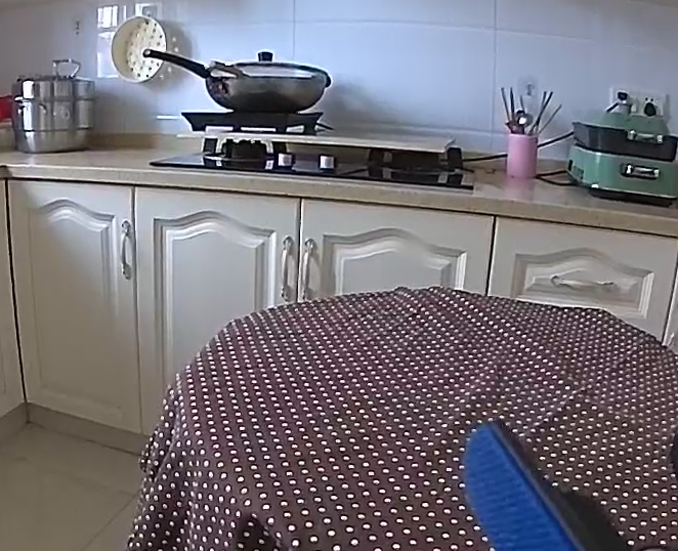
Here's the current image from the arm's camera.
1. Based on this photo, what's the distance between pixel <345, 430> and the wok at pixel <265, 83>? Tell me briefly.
Just about 118 centimetres.
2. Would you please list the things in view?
A lidded pan, a gas stove, a metal pot, a hanging strainer, a pink utensil holder, a green appliance, cabinets and a polka-dot cloth.
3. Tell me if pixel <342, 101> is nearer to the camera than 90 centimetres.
no
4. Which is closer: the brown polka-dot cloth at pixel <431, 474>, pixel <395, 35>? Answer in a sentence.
I'd say the brown polka-dot cloth at pixel <431, 474>.
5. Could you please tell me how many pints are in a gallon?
Eight pints.
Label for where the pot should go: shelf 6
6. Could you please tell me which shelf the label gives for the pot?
Shelf 6.
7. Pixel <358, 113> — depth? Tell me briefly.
About 180 centimetres.
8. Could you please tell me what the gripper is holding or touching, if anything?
Nothing that I can see.
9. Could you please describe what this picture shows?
It shows a kitchen with pale cabinets, a lidded pan on a stove, and a table covered with a dark polka-dot cloth in the foreground.
